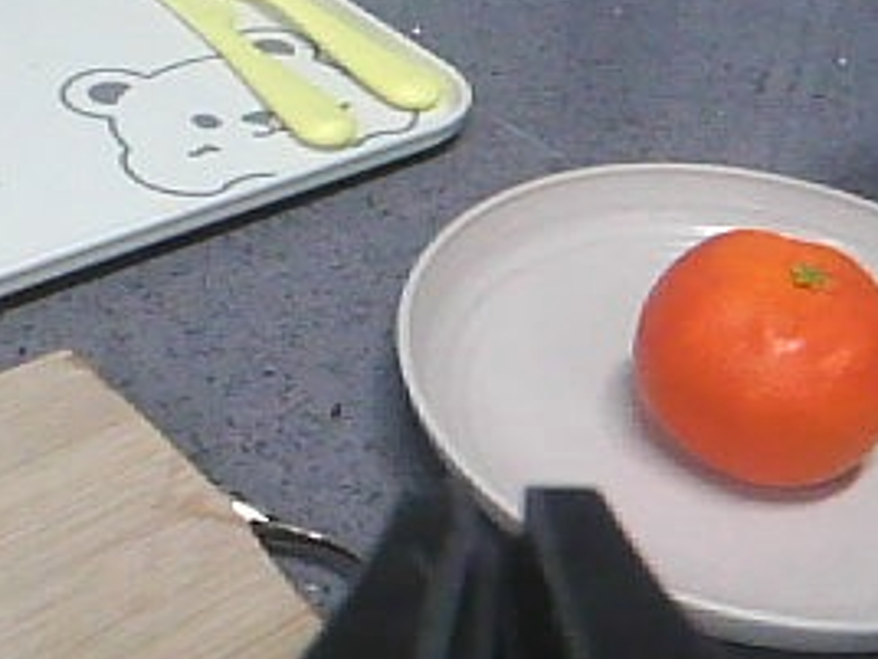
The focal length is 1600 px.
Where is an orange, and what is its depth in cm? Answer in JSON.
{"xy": [764, 355], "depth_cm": 40.8}
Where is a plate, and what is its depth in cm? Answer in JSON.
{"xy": [525, 362], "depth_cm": 46.8}
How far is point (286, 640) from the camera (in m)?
0.35
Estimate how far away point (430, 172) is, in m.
0.56
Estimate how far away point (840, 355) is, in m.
0.41
